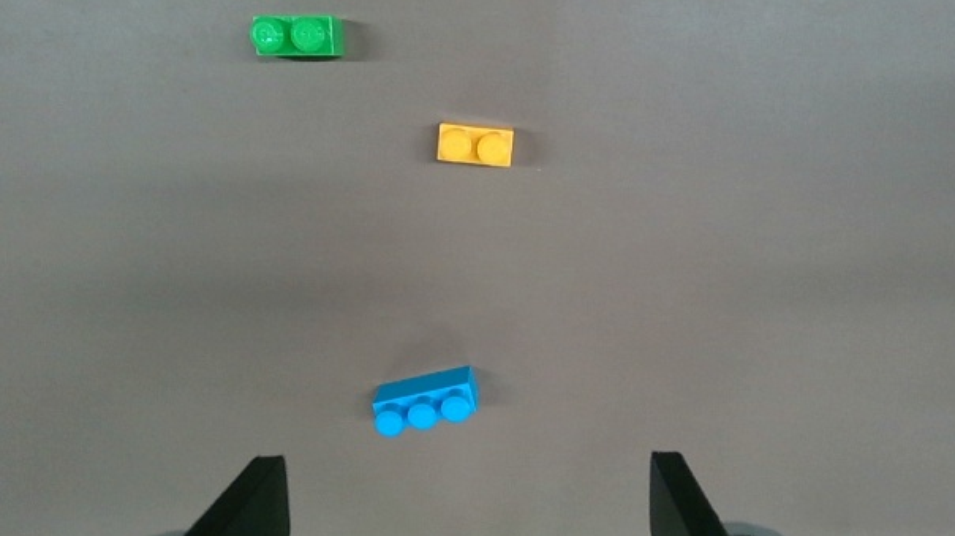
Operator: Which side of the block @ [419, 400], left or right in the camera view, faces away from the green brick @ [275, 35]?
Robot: Right.
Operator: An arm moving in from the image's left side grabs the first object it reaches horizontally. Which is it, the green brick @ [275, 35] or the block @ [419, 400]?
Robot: The green brick.
